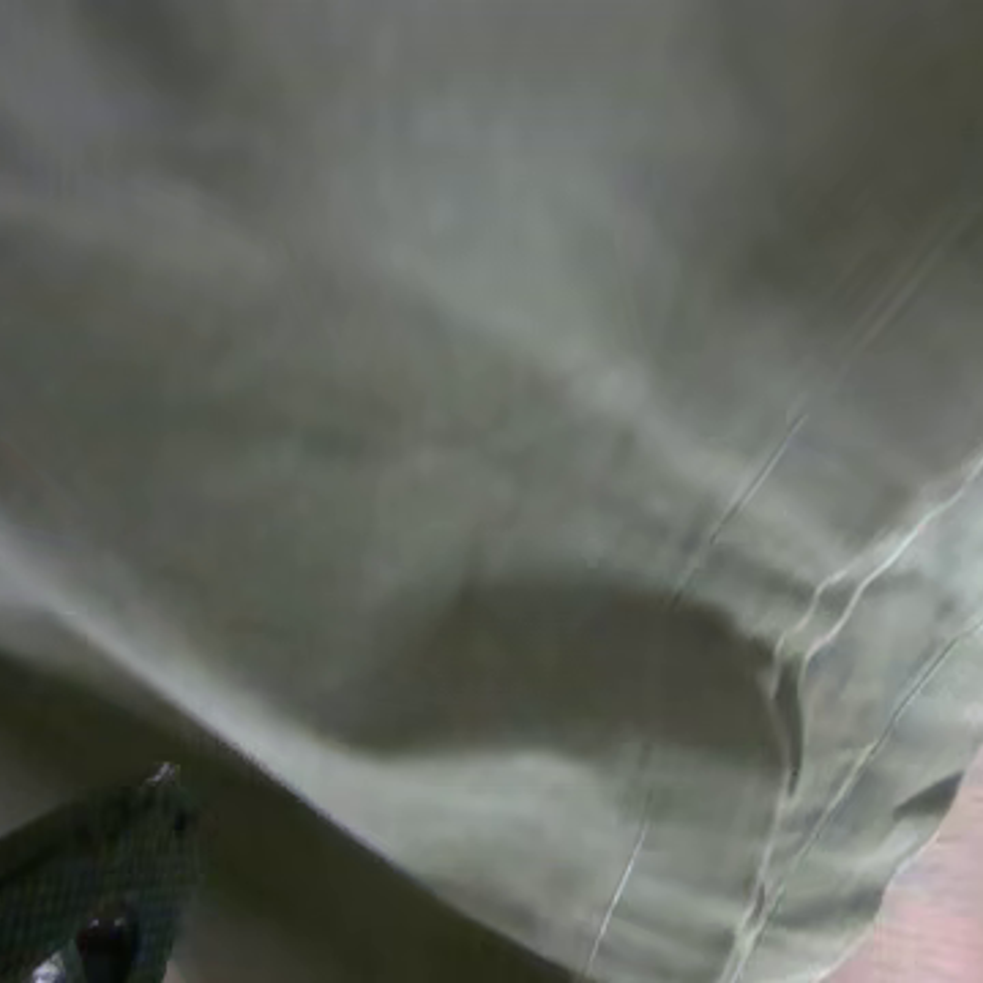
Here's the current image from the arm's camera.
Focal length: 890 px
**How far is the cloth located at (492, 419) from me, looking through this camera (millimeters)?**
125

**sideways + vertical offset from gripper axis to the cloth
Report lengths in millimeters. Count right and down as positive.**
[-16, -28]

